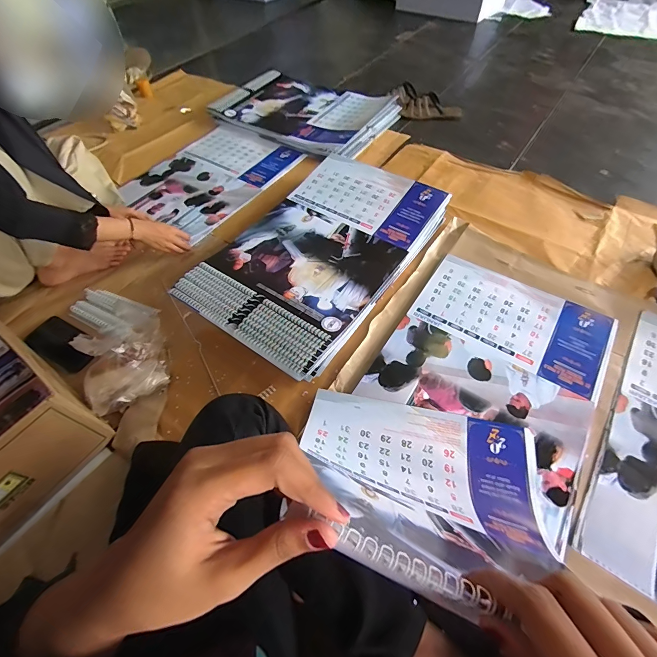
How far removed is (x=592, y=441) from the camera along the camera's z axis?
608mm

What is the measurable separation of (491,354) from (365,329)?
10.08 inches

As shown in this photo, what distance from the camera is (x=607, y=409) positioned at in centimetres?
63.8

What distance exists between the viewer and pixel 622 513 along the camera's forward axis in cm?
54.8

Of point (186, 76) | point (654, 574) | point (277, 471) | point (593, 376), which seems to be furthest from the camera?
point (186, 76)

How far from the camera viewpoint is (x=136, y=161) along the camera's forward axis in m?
1.17

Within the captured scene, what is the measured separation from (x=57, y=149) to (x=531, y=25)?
2.19 metres

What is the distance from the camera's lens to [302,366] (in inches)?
25.76

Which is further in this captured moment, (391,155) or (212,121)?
(212,121)

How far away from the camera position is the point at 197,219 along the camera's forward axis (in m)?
0.99

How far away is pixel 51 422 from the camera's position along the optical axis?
0.52 metres

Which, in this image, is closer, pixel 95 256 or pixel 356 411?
pixel 356 411

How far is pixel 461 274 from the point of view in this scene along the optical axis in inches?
32.63

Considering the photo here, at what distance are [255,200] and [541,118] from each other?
102.7 centimetres

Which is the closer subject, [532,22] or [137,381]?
[137,381]

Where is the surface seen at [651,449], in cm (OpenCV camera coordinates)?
(54.6, 20.5, 59.7)

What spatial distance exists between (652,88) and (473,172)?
939 mm

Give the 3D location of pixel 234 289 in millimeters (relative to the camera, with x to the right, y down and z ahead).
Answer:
(-204, -84, 764)

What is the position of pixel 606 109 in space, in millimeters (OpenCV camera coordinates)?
(966, -761, 1228)

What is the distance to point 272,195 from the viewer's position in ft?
3.44

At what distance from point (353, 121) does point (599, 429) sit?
1.14 m

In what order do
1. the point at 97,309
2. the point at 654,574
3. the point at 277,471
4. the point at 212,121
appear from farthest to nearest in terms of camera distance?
the point at 212,121 > the point at 97,309 > the point at 654,574 > the point at 277,471

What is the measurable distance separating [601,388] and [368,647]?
587 mm
